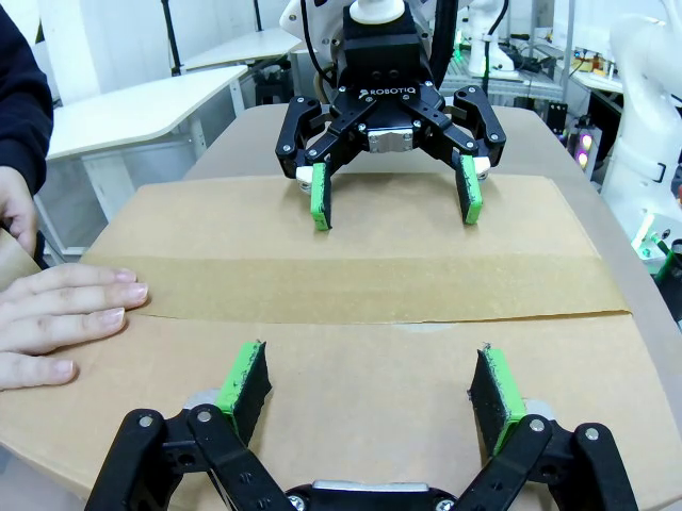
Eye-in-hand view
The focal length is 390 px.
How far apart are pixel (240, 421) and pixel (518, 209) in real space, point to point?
21.7 cm

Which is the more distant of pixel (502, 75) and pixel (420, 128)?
Pixel (502, 75)

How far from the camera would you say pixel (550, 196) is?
24.5 cm

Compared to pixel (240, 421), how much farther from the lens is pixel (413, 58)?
12.0 cm

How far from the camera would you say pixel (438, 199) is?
25.6 cm

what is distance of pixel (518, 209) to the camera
24.1 cm

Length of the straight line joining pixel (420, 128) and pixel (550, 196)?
10.5 cm

